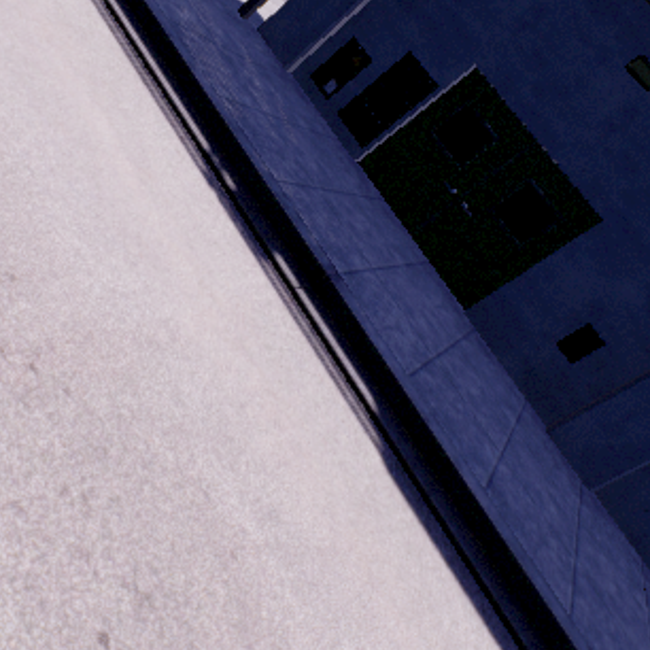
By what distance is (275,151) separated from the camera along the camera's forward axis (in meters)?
7.98

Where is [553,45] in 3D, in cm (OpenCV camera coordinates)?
(335, -418, 995)

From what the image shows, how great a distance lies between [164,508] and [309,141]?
6.96 meters

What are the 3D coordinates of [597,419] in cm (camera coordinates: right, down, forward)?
(374, 121, 1029)

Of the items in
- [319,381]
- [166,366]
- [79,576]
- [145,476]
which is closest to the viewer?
[79,576]

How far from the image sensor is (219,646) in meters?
3.53

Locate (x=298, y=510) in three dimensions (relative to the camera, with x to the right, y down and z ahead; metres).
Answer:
(-0.21, 1.18, 4.72)

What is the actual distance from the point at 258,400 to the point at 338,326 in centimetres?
205

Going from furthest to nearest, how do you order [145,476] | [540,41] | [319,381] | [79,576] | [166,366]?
[540,41] → [319,381] → [166,366] → [145,476] → [79,576]

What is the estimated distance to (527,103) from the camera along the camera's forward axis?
33.4 ft

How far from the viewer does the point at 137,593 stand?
3273 millimetres

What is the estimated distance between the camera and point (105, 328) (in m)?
4.06

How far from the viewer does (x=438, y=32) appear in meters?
10.5

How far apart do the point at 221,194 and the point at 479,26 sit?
236 inches

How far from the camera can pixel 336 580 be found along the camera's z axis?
465 cm

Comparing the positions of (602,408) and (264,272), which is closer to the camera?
(264,272)

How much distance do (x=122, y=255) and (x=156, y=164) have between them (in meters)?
1.55

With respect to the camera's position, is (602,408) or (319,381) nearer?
(319,381)

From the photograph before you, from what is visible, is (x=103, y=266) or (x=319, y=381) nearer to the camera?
(x=103, y=266)

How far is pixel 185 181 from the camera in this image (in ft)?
20.1

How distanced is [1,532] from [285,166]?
19.3 feet

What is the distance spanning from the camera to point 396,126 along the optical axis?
35.8ft

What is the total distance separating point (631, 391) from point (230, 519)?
7.62m
